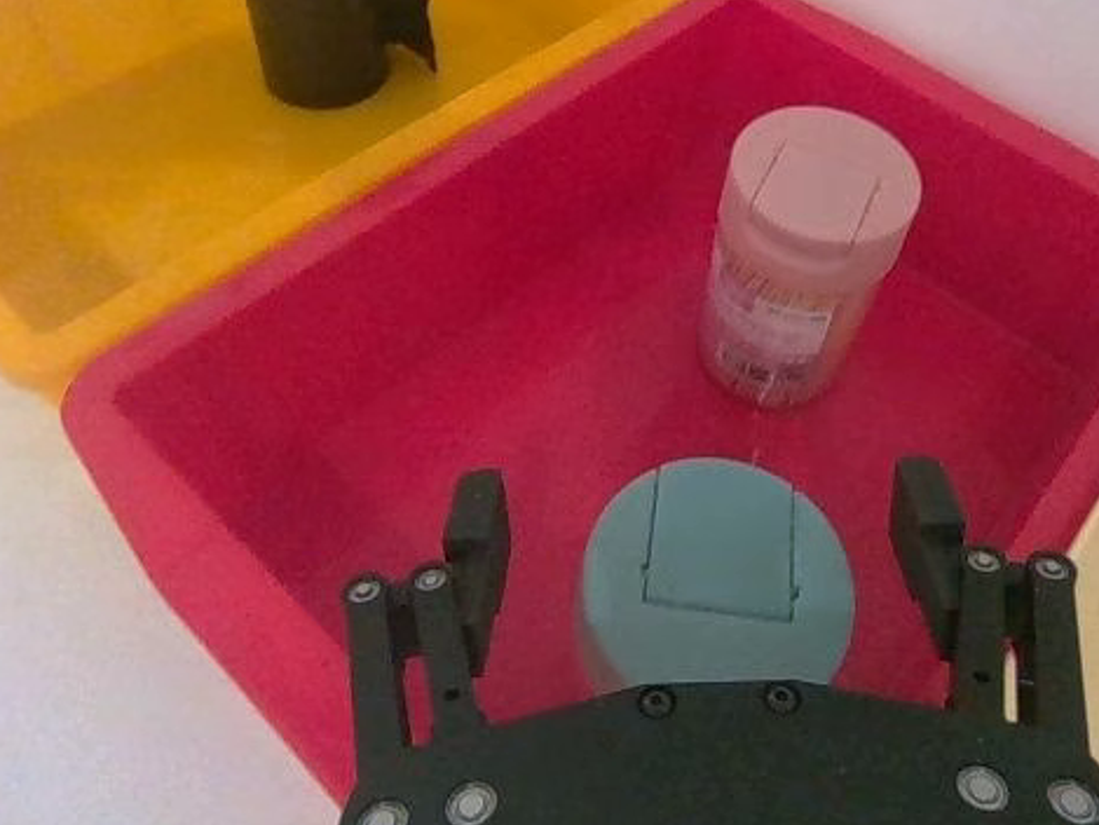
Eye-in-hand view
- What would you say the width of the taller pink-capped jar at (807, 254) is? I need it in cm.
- 4.6 cm.
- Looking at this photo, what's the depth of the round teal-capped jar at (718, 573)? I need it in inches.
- 6.5 in.
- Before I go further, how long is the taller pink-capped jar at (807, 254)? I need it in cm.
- 8.8 cm.
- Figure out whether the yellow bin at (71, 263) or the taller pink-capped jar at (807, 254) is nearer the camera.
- The taller pink-capped jar.
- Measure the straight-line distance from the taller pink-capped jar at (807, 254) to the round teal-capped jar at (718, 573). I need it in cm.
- 9.0 cm.
